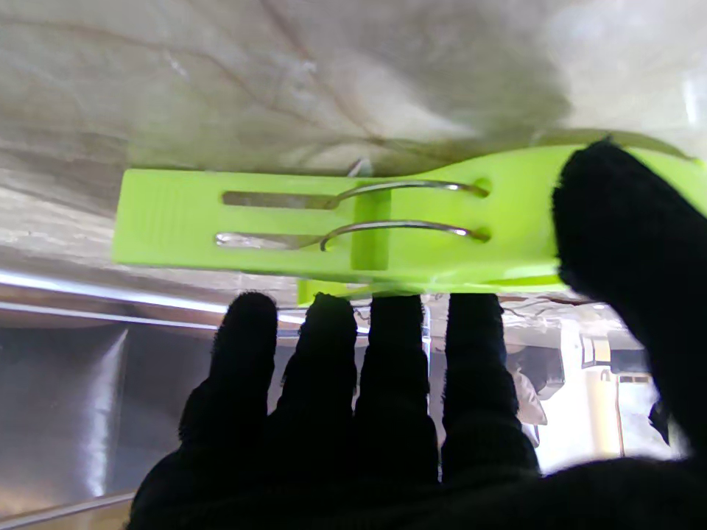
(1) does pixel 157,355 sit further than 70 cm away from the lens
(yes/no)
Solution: No.
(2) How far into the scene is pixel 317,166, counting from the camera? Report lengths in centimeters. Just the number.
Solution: 10.9
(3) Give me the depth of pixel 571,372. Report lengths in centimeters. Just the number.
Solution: 96.1
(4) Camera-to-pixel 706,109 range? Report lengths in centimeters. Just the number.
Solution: 7.8
